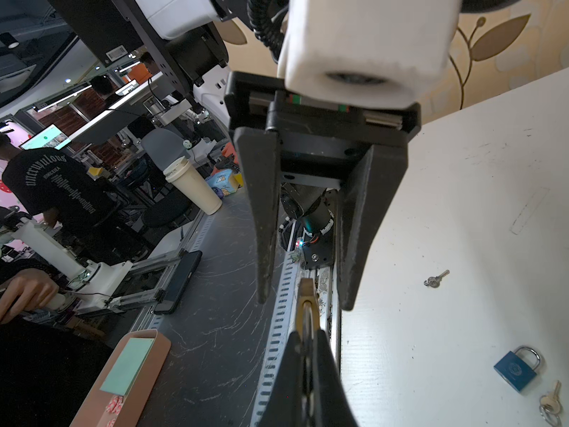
Could you estimate how far the surface at <83, 271> is from the camera?
=> 83.3 cm
For this photo, is the surface at <327, 272> or the surface at <227, 241> closer to the camera?
=> the surface at <327, 272>
What's the camera depth reading for the surface at <509, 282>?
=> 27.1 cm
What's the range from the camera to the surface at <24, 405>?
=> 66.6 cm
